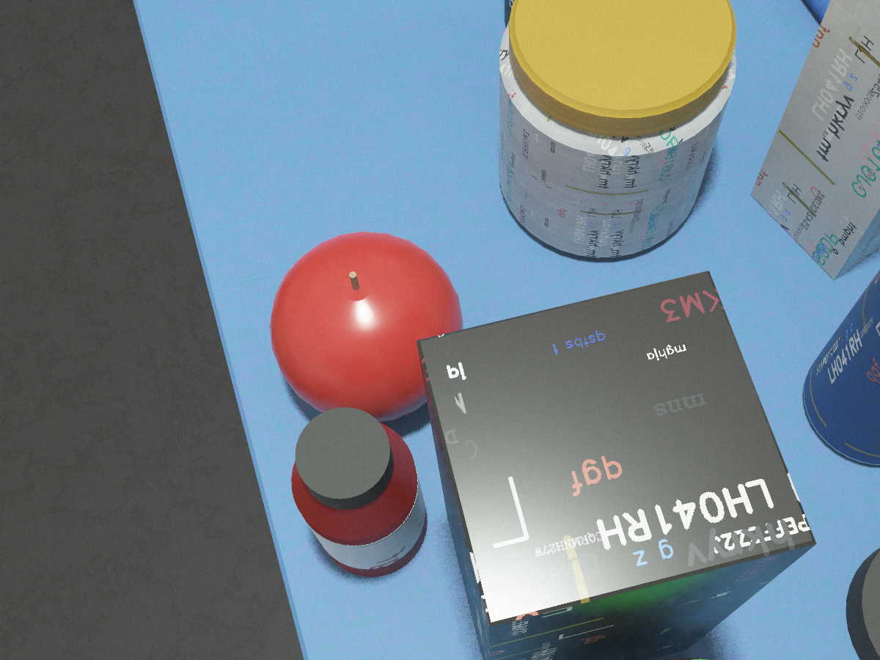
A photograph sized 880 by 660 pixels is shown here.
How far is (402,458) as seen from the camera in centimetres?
34.9

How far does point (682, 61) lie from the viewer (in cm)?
36.9

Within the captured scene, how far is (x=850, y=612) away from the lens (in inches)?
15.11

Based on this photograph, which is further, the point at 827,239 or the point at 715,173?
the point at 715,173

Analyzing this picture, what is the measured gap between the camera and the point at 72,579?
1.262m

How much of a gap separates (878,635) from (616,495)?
187 mm

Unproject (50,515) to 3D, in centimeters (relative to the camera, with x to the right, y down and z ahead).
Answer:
(-48.0, 22.9, 129.6)

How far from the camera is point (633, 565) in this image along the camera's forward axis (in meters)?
0.229

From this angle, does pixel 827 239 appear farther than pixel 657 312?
Yes

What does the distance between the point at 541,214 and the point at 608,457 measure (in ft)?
0.688

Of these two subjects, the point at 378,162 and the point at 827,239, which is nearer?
the point at 827,239

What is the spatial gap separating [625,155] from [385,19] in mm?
189

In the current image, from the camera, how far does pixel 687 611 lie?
11.15 inches

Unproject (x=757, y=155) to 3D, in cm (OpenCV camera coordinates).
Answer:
(14.3, -7.9, 47.2)

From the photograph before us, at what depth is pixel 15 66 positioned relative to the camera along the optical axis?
158.9 centimetres

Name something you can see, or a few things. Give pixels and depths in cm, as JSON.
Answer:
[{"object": "jar", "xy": [611, 116], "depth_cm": 36.4}, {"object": "box", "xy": [608, 474], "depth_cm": 23.8}]

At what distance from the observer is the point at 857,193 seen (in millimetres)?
397

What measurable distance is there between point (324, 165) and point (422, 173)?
4.5 cm
